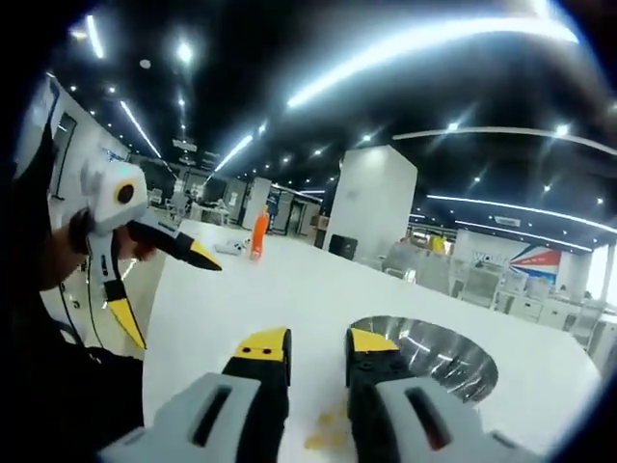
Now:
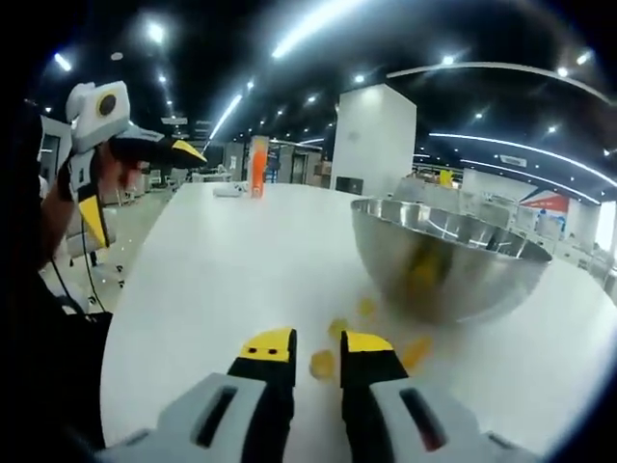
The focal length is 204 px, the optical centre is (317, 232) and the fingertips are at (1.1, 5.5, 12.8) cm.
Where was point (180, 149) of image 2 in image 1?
[198, 253]
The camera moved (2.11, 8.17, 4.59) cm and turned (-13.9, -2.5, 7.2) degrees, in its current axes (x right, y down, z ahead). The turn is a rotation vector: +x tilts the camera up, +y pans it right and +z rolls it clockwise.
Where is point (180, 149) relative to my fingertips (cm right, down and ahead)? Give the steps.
Same point in image 1: (198, 253)
Lens distortion: too large to triangulate
Depth: about 17.4 cm
Right of the camera: about -15.1 cm
Down from the camera: about -9.1 cm
Offset = (right, down, depth) - fingertips = (-15.1, -9.1, 17.4) - (1.1, 5.5, 12.8) = (-16.2, -14.6, 4.6) cm
Between the fingers? no
